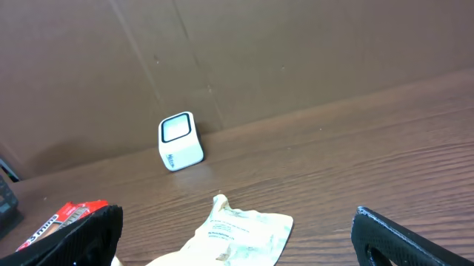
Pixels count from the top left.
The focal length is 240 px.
### Could you tell me whether the scanner seen at column 180, row 140 would fit into a gap 4 centimetres wide? Reply YES or NO.
NO

### Need the closer of the pouch seen at column 237, row 233 and the scanner seen at column 180, row 140 to the camera.
the pouch

